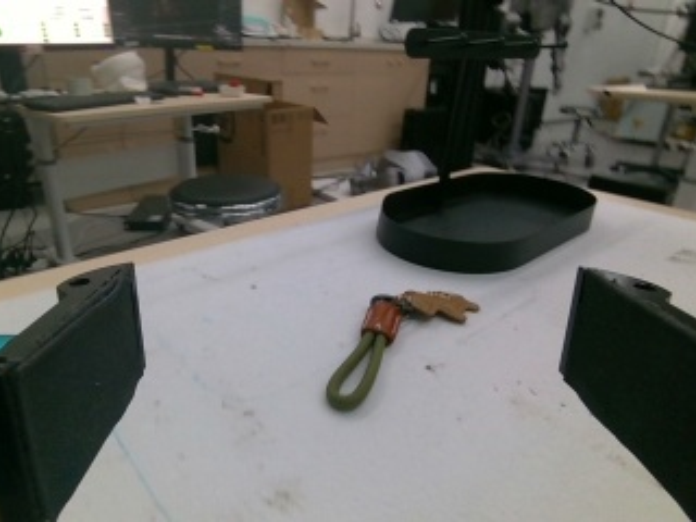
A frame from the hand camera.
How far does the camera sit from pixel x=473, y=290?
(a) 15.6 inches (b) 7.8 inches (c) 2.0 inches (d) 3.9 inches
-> a
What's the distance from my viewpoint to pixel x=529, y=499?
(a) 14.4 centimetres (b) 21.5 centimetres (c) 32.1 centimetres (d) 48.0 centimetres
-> b
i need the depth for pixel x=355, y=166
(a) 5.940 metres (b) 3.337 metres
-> b
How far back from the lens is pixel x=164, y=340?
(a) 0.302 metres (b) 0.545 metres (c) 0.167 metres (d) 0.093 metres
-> a
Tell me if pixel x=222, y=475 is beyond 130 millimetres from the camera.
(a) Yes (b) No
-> a
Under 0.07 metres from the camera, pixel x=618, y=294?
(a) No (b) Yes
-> a
